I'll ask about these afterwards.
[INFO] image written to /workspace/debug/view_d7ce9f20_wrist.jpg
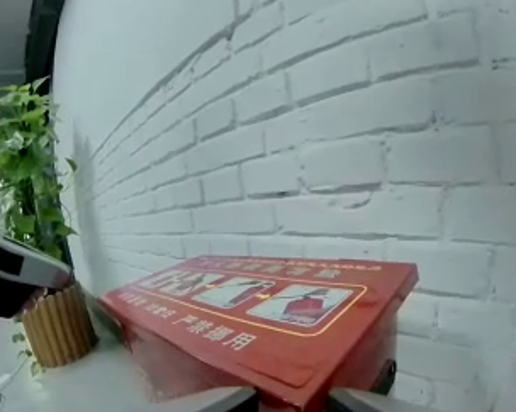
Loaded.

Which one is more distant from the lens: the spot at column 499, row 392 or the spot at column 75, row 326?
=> The spot at column 75, row 326.
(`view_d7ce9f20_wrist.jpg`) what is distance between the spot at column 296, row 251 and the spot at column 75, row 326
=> About 150.2 cm.
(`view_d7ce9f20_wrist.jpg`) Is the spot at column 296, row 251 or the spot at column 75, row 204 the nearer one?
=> The spot at column 296, row 251.
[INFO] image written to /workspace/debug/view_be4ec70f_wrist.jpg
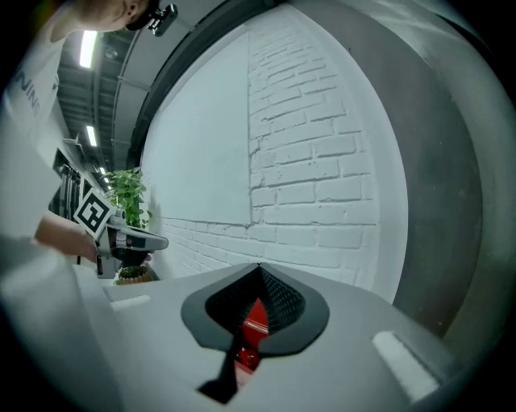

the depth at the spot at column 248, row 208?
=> About 43.2 cm.
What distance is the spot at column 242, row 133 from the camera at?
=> About 45.0 cm.
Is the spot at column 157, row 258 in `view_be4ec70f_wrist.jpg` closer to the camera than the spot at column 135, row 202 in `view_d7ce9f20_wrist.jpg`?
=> No.
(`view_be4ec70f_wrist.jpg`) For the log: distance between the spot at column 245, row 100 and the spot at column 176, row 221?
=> About 85.8 cm.
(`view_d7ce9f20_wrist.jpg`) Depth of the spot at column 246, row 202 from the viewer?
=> About 44.6 cm.
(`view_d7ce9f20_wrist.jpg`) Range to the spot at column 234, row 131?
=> About 45.2 cm.
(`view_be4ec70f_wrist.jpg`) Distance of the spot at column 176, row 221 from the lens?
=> About 78.1 cm.
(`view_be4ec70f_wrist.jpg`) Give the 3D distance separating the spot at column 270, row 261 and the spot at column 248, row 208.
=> About 19.7 cm.
